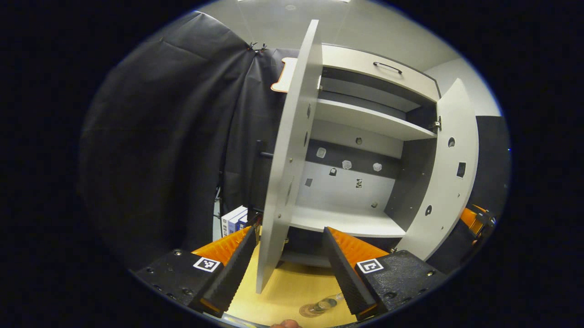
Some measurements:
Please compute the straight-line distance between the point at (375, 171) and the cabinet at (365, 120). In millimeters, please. approx 309 millimeters
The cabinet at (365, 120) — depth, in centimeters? Close to 48.0 centimeters.
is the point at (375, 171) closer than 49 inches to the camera Yes
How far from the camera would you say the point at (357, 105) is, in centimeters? Around 62.0 centimeters.
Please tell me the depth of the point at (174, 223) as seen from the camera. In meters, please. Roughly 0.485 meters from the viewpoint.
